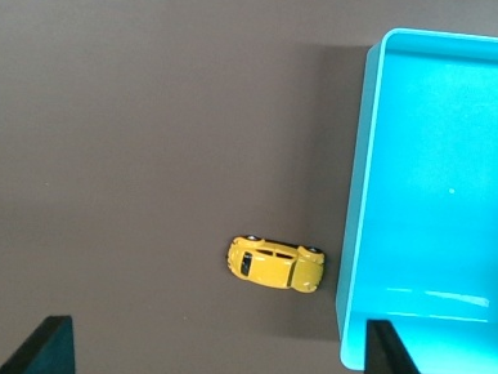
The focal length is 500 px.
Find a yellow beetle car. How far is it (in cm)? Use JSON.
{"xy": [263, 262], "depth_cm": 53.4}
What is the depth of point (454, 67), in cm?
52.7
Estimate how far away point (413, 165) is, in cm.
54.4
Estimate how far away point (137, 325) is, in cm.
58.0
